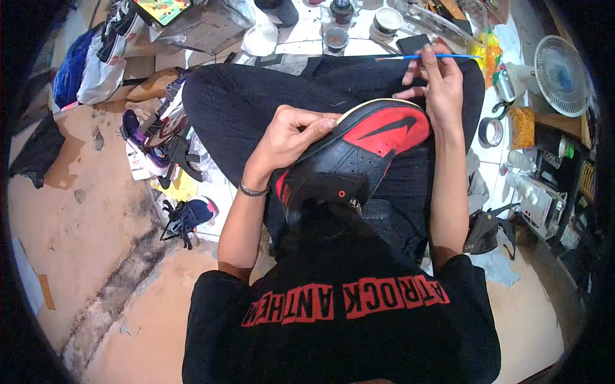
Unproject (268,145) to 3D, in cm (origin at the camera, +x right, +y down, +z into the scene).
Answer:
(-5.4, -5.8, 25.7)

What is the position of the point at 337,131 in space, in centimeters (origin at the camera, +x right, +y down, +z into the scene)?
(4.0, -7.9, 26.1)

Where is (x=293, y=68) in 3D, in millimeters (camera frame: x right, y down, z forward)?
(-33, -269, 380)

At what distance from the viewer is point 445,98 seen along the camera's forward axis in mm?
196

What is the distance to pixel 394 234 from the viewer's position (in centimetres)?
29.6

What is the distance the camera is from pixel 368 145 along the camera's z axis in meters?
0.26

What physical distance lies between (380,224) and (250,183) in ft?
0.69

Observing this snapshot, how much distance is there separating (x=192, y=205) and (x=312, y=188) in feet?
1.68

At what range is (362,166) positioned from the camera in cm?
25.6

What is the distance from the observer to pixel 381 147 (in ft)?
0.84

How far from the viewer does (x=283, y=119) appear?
235 mm

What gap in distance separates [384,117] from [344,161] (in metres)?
0.09

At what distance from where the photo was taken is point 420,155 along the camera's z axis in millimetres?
303

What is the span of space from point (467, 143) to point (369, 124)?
0.23 m

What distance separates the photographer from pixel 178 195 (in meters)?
0.62

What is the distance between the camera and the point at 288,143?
24.9 centimetres
